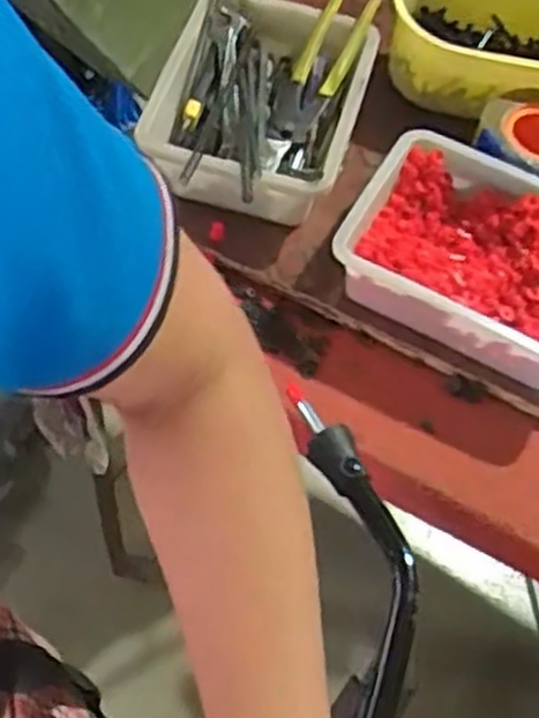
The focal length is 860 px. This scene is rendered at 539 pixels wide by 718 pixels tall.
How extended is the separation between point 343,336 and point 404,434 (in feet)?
0.36

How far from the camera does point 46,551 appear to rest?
4.564ft

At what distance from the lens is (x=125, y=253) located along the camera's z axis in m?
0.28

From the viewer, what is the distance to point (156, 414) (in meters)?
0.36

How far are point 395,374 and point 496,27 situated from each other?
1.345 ft

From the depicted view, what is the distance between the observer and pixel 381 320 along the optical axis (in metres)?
0.76

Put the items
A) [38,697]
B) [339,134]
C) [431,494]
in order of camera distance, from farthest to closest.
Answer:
1. [339,134]
2. [431,494]
3. [38,697]

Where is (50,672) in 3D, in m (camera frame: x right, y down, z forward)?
(-0.119, 0.170, 0.449)

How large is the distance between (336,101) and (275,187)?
0.510 feet

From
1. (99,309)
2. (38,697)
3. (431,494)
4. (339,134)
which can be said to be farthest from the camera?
(339,134)

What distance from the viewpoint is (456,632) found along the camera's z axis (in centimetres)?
140.0

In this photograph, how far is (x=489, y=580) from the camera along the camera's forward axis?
59.55 inches

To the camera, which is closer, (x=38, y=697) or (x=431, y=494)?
(x=38, y=697)

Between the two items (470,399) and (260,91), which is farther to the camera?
(260,91)

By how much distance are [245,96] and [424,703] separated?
38.70 inches

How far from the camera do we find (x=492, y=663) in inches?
54.10

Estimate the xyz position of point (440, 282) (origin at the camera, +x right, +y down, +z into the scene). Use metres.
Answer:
(0.141, -0.062, 0.727)

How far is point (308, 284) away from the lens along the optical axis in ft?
2.58

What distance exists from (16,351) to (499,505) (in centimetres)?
50.8

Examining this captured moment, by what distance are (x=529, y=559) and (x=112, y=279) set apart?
0.52 metres

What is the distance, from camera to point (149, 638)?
1.34 metres

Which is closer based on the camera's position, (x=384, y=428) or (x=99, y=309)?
(x=99, y=309)

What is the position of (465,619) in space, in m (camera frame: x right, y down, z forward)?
(0.329, 0.438, 1.429)
